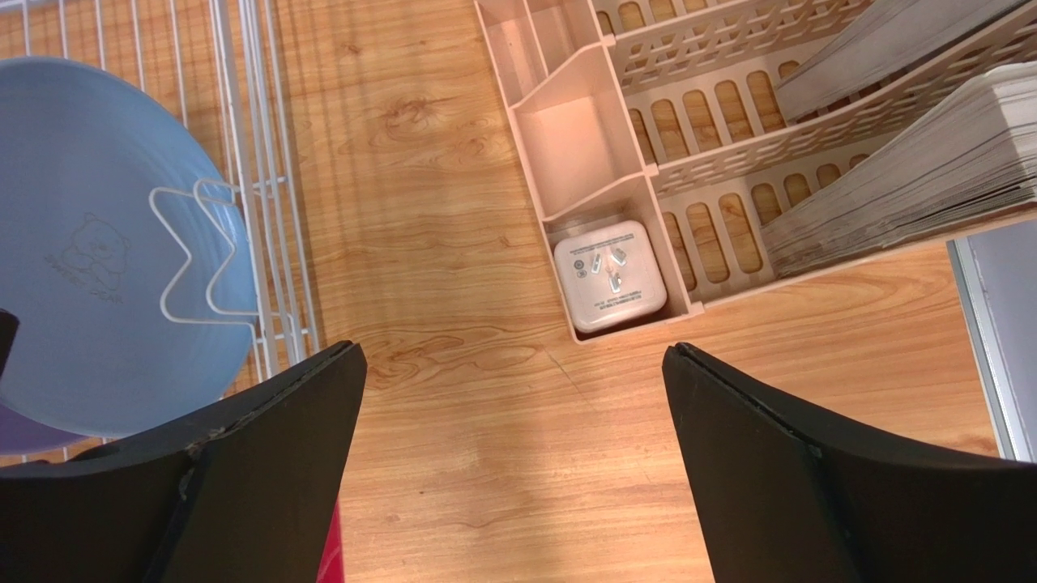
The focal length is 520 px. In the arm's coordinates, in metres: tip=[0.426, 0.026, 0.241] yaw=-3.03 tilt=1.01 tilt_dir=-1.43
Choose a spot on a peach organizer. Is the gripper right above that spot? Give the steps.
Peach organizer: pixel (584, 134)
Going straight down, the gripper lands at: (533, 355)
Gap right in the picture ~ 0.038 m
Gap up in the picture ~ 0.149 m
Picture right, in the arm's axes = (cos(yaw), sin(yaw)) = (cos(-3.03), sin(-3.03)) = (-0.994, -0.111)
Picture up, in the arm's axes = (-sin(yaw), cos(yaw)) = (0.111, -0.994)
Move = gap right * picture right + gap up * picture up = 0.038 * (-0.994, -0.111) + 0.149 * (0.111, -0.994) = (-0.021, -0.152) m
New position = tip + move = (0.426, 0.026) + (-0.021, -0.152) = (0.405, -0.126) m
Distance to move = sqrt((-0.021)**2 + (-0.152)**2) = 0.153 m
Lined up (within 0.02 m)? 0.153 >= 0.02, so no
